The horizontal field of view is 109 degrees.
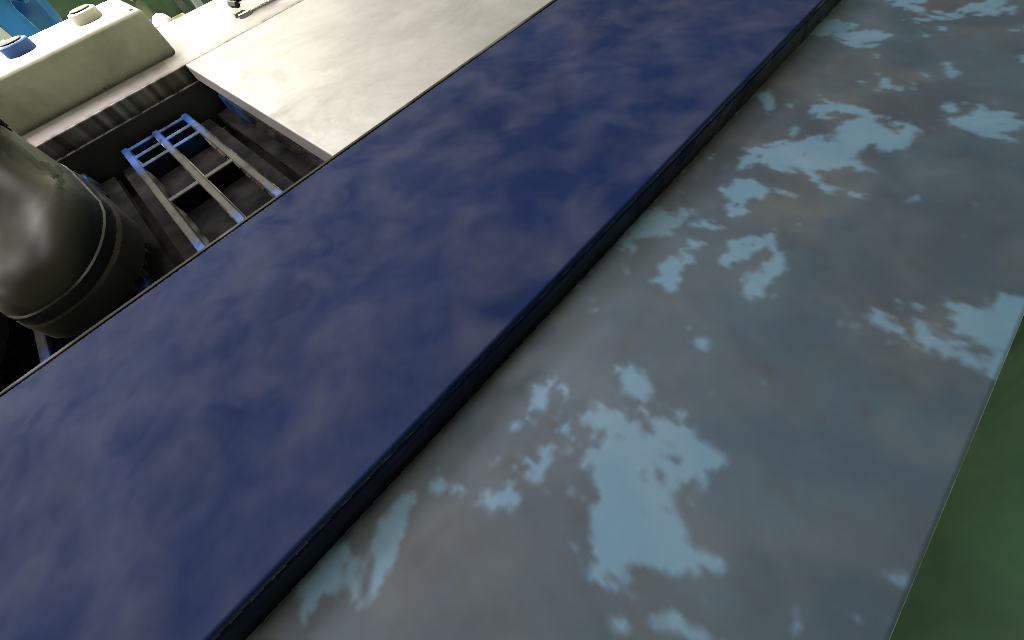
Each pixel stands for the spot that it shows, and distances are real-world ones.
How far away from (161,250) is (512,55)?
16.58 inches

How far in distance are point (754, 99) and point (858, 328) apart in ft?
0.672

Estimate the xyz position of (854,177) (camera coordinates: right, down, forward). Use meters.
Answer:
(0.216, -0.090, 0.231)

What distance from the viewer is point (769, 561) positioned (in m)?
0.144

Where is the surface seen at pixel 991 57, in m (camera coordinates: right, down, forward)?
(0.344, -0.188, 0.263)

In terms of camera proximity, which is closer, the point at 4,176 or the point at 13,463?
the point at 13,463

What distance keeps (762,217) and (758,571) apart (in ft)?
0.631

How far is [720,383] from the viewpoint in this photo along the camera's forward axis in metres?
0.182

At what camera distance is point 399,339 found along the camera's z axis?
0.206 metres

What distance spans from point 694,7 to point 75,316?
1.939 ft

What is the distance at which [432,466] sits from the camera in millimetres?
187

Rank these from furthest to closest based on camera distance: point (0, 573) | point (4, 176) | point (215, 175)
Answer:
1. point (215, 175)
2. point (4, 176)
3. point (0, 573)

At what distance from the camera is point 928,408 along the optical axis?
6.33 inches

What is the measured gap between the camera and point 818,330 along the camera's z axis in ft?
0.612

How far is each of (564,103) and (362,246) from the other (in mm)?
195

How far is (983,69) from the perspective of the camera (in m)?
0.259

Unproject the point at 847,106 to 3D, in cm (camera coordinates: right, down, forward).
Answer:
(24.1, -15.4, 26.4)

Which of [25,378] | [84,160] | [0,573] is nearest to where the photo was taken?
[0,573]

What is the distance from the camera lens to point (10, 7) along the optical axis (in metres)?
1.034

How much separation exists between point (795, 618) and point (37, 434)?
0.397 m

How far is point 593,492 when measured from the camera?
0.550ft

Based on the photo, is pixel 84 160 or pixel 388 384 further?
pixel 84 160

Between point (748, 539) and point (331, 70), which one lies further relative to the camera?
point (331, 70)
